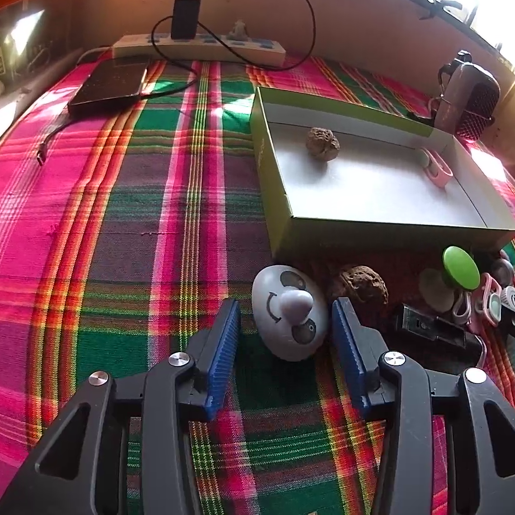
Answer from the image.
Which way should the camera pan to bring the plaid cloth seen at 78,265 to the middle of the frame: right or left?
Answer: left
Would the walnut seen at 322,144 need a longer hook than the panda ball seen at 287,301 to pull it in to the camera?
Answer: yes
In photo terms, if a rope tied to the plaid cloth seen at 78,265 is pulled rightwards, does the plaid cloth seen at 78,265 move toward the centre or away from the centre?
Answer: toward the centre
